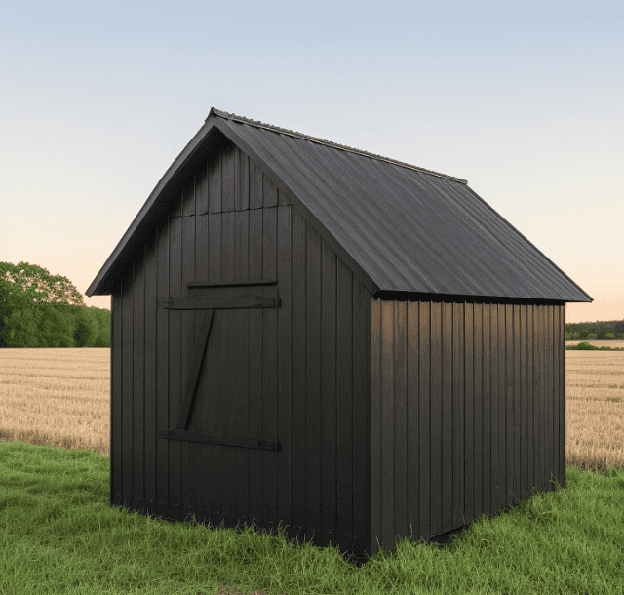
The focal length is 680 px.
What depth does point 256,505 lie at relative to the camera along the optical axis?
8.20 metres

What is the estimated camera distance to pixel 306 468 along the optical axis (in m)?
7.74

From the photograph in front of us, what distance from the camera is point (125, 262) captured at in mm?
9773

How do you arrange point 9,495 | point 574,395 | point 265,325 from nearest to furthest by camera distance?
1. point 265,325
2. point 9,495
3. point 574,395

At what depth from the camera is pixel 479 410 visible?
9078 mm

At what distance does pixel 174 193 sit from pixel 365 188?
104 inches

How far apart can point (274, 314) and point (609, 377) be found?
26925 mm

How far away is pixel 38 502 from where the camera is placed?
9.73 meters

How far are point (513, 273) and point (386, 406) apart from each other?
377 cm

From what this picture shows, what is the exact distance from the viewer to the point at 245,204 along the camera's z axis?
27.8 feet

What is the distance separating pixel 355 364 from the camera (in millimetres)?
7371

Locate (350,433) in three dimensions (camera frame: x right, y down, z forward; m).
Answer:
(0.42, 1.48, 7.38)

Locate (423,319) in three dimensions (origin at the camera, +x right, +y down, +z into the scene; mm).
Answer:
(1327, 261, 8047)

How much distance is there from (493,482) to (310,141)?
18.2 ft

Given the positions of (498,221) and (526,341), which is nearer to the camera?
(526,341)

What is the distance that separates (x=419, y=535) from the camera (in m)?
7.91

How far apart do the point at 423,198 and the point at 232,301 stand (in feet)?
13.1

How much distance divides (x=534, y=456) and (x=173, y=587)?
617 cm

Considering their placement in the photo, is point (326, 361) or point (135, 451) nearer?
point (326, 361)

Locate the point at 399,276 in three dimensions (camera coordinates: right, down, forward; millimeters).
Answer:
(957, -230, 7422)

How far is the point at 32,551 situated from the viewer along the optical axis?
7.59 meters

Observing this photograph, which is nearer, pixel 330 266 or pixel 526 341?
pixel 330 266

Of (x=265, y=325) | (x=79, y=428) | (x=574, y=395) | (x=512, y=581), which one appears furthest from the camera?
(x=574, y=395)
